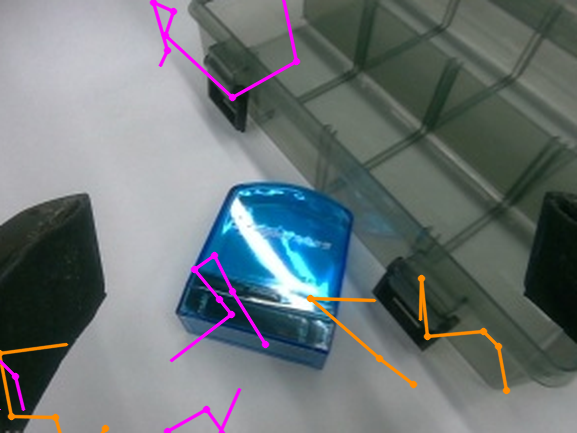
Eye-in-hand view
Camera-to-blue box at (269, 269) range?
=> About 5.7 inches
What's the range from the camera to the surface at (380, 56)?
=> About 7.9 inches
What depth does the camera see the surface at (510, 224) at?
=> About 6.9 inches
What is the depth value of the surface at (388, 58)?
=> About 7.7 inches
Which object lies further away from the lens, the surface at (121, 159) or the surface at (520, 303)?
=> The surface at (121, 159)
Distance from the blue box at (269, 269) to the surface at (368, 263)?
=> About 1.6 inches
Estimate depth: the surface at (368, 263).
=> About 6.5 inches
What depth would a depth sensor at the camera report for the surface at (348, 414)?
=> About 5.5 inches
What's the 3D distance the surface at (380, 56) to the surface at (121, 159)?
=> About 5.0 inches
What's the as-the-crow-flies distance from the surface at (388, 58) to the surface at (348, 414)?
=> About 5.9 inches
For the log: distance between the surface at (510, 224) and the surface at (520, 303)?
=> About 1.3 inches
